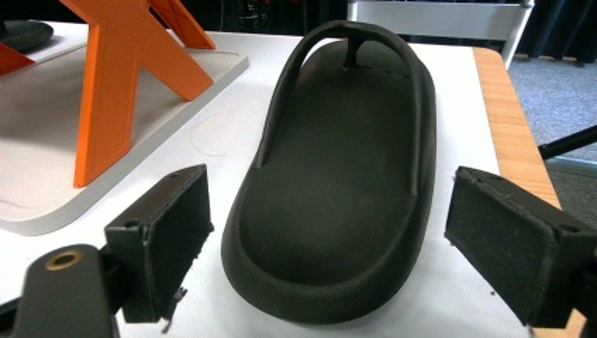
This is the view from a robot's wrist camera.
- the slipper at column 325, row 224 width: 92 mm.
